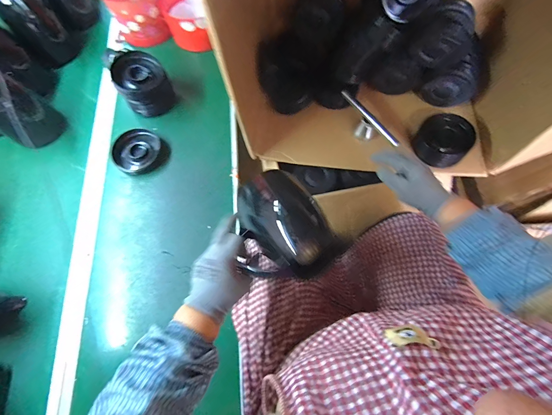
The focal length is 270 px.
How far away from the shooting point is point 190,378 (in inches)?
12.41

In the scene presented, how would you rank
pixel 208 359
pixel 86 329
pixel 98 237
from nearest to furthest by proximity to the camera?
pixel 208 359 → pixel 86 329 → pixel 98 237

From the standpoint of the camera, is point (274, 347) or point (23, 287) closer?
point (274, 347)

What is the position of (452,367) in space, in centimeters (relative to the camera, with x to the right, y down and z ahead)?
(16.4, 14.9, 24.8)

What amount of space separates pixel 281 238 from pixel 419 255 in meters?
0.306

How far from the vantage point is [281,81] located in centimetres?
67.5

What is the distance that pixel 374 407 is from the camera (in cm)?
23.2

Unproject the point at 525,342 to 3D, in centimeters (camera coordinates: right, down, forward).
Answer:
(24.2, 13.1, 25.9)

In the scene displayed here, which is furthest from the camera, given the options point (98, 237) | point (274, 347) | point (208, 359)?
point (98, 237)

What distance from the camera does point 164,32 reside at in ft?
2.593

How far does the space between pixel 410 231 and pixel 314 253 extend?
0.272 metres

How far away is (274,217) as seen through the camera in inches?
16.10

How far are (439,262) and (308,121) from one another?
0.464 m

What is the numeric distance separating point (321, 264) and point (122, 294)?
0.450m

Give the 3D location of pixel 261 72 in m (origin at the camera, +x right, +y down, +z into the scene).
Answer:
(-0.037, -0.342, 0.677)

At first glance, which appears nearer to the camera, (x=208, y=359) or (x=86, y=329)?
(x=208, y=359)

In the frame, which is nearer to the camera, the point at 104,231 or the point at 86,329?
the point at 86,329

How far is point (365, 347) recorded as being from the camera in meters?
0.309

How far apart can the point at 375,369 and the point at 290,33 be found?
743 millimetres

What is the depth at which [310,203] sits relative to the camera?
16.04 inches

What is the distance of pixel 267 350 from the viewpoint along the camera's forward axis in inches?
18.24

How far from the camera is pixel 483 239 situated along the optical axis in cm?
40.0

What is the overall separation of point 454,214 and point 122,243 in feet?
2.200
